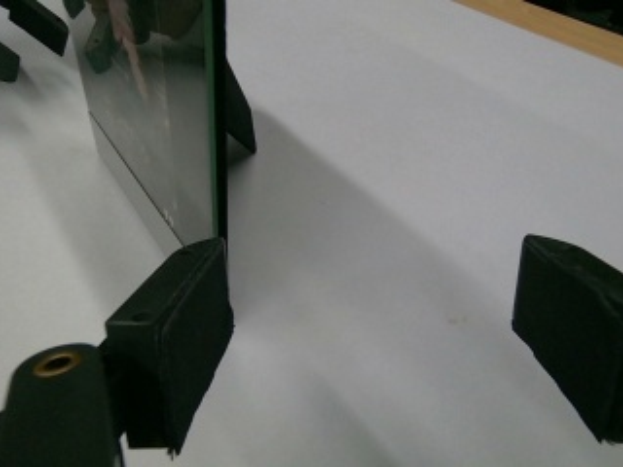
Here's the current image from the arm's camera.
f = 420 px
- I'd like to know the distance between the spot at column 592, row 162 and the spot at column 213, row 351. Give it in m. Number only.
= 0.248
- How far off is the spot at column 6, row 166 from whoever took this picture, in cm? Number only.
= 26.3
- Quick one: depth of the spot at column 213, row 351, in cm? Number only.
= 8.6
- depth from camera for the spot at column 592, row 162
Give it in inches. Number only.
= 9.4
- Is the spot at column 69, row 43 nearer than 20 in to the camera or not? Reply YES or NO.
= YES
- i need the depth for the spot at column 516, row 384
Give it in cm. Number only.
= 16.1
